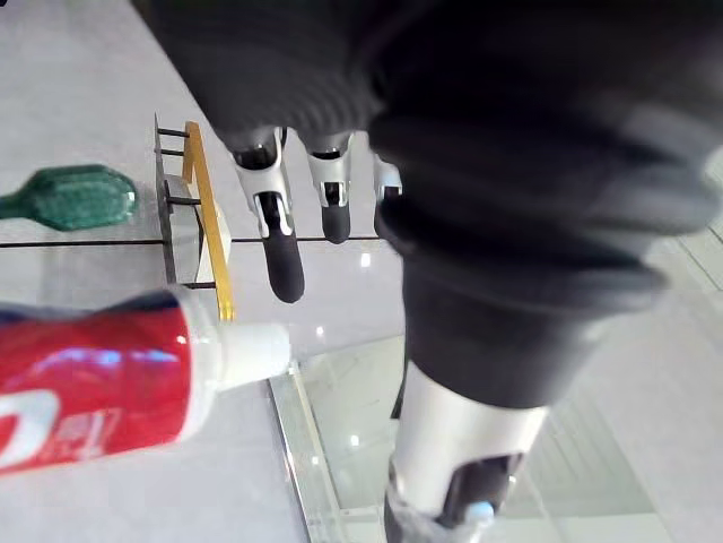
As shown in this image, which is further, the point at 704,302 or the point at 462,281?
the point at 704,302

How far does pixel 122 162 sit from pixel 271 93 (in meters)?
0.533

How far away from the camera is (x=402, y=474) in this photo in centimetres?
10.8

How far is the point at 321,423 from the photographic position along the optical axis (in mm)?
423

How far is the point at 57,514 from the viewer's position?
0.281 m

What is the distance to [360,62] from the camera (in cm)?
6.3

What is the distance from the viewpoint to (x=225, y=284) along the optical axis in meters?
0.371

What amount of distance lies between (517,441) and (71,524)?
1.224 ft

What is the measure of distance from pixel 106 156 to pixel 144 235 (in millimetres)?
138

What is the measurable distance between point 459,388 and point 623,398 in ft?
2.698

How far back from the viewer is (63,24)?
0.563m

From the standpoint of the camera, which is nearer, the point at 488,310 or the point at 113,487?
the point at 488,310

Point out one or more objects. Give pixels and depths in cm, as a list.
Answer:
- little gold rack (209,227): 39.1 cm

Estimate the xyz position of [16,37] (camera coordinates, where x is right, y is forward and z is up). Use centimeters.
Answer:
(-53.2, 50.6, 37.3)

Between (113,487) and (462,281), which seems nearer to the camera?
(462,281)

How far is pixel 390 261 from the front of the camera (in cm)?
62.0

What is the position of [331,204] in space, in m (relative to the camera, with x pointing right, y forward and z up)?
(-0.023, 0.198, 0.047)

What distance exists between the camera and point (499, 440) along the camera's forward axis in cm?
8.8
